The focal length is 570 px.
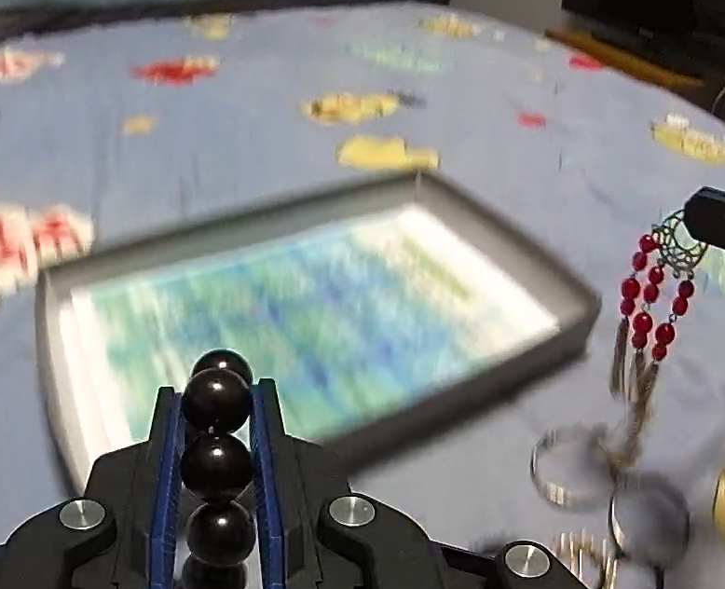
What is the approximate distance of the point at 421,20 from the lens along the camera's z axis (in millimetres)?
1093

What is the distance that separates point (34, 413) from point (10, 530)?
0.243 ft

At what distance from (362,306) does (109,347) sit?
0.16 meters

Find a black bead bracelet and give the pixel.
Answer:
[215,456]

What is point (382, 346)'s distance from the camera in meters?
0.34

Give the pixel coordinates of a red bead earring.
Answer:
(649, 300)

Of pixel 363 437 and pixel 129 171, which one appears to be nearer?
pixel 363 437

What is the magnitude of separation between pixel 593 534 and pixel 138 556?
0.766 feet

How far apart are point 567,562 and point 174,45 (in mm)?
926

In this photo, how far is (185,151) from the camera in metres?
0.53

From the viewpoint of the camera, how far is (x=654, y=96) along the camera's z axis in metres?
0.82

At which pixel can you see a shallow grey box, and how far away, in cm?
(581, 321), 31.5 cm

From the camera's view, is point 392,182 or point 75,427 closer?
point 75,427

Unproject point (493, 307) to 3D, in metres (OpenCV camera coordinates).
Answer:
(0.086, 0.009, 0.370)

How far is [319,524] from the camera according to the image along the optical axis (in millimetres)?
75

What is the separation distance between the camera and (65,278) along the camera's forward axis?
331 millimetres

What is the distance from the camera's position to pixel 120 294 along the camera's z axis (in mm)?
347

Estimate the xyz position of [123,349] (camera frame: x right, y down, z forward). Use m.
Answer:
(-0.137, 0.033, 0.310)

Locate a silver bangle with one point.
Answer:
(558,468)

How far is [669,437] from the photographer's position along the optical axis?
0.28 meters

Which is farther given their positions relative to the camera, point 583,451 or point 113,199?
point 113,199
